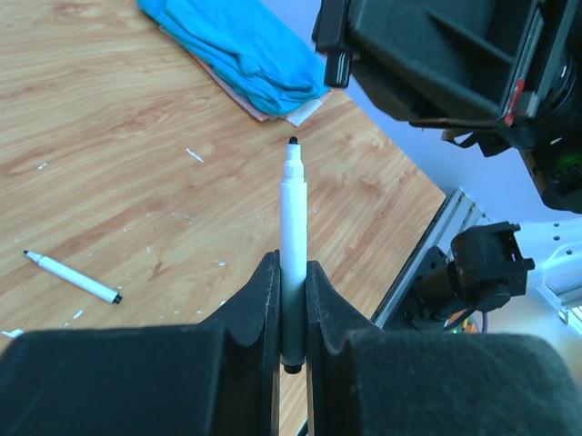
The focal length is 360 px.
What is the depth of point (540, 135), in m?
0.225
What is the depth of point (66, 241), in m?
0.315
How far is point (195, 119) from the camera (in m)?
0.464
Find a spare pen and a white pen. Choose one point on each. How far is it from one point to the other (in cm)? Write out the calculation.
Spare pen: at (73, 277), depth ≈ 29.6 cm
White pen: at (293, 218), depth ≈ 11.5 cm
Offset across the image ≈ 19.3 cm
Depth offset = 29.6 - 11.5 = 18.1 cm
Distance = sqrt(offset across the image^2 + depth offset^2) = sqrt(19.3^2 + 18.1^2) = 26.5 cm
